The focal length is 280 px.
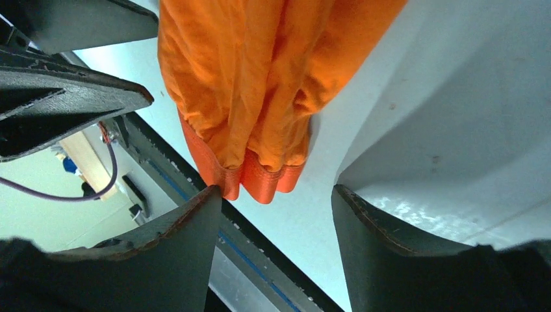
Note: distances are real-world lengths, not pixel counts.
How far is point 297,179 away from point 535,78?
4.12 inches

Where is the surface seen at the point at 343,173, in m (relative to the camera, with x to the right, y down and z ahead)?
(0.033, 0.008, 0.139)

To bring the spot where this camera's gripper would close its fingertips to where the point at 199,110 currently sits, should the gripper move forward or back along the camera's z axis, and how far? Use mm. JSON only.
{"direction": "back", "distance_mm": 19}

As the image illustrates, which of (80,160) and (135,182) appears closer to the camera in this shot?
(135,182)

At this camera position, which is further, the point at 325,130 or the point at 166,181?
the point at 166,181

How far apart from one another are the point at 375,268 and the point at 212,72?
0.098 m

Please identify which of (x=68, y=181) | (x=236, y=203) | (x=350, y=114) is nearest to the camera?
(x=350, y=114)

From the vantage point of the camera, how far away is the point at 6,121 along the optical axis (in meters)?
0.137

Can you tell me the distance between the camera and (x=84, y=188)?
87.3cm

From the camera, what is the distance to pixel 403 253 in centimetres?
6.7

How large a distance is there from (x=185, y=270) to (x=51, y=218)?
5.681ft

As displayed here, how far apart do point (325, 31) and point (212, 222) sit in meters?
0.093

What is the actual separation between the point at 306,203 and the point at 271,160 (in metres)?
0.066

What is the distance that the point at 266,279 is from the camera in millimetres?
331

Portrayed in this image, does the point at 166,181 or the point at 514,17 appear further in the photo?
the point at 166,181

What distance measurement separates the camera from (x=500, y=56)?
0.072m

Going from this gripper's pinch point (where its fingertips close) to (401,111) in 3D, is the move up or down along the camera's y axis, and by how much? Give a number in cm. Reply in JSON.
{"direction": "up", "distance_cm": 3.4}

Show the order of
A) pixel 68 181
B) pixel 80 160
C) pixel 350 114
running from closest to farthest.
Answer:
1. pixel 350 114
2. pixel 80 160
3. pixel 68 181

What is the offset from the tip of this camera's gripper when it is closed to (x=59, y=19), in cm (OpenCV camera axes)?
(-12.1, -9.4, 0.4)

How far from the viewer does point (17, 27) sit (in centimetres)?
16.2

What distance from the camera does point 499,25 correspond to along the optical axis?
0.069m

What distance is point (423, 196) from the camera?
0.114 metres

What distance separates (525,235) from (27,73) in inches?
7.71

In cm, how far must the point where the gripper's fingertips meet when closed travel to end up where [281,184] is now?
0.6

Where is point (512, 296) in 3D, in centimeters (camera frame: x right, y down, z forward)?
(3.4, 2.0, 4.0)

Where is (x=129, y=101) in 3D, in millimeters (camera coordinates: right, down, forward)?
(-73, -27, 137)

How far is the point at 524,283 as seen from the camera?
3.8 centimetres
